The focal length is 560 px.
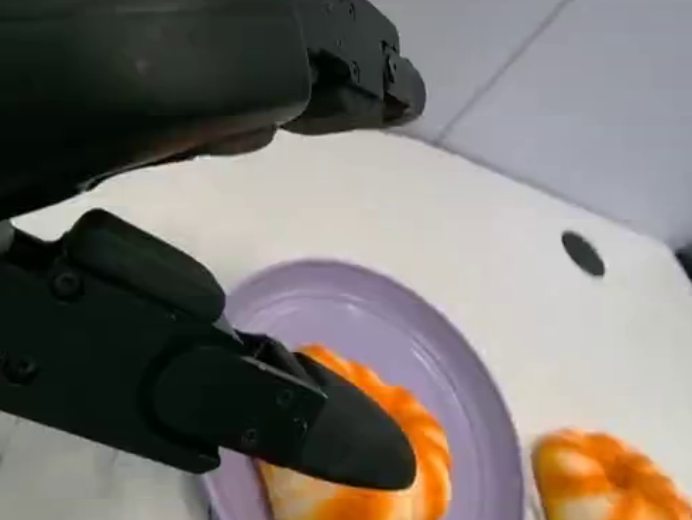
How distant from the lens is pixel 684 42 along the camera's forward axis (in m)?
0.443

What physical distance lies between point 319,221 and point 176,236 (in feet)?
0.344

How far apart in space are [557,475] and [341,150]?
0.904 feet

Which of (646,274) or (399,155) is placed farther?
(646,274)

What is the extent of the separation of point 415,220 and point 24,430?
304 millimetres

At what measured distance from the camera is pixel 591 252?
21.87 inches

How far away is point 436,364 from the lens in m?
0.355

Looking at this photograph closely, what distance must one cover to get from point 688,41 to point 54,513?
0.524 metres

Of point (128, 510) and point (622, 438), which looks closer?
point (128, 510)

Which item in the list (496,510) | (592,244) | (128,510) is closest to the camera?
(128,510)

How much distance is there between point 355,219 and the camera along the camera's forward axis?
40.5 cm

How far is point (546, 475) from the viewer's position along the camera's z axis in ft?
1.100

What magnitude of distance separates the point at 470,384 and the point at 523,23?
273mm

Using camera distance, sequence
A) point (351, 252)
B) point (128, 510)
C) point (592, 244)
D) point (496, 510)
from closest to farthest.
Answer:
1. point (128, 510)
2. point (496, 510)
3. point (351, 252)
4. point (592, 244)

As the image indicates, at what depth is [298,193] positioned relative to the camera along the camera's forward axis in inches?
15.32

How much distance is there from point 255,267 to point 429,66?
23.3cm

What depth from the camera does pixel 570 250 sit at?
21.18 inches

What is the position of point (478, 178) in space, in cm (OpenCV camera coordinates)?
(12.4, -7.8, 52.9)

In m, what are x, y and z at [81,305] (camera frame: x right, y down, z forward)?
(-0.039, 0.007, 0.080)

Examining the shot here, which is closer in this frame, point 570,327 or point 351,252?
point 351,252

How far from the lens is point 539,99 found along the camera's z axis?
484mm

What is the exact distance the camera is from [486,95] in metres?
0.476

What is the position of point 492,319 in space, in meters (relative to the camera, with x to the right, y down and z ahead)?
(0.108, 0.044, 0.417)
